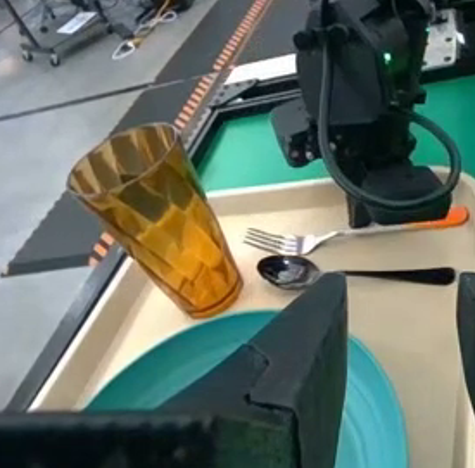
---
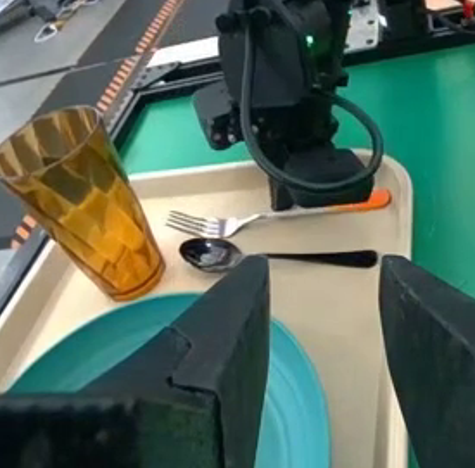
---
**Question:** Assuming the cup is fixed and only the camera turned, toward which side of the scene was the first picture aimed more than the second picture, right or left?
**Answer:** Left

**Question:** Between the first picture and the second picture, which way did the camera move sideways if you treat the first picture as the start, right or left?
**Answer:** Right

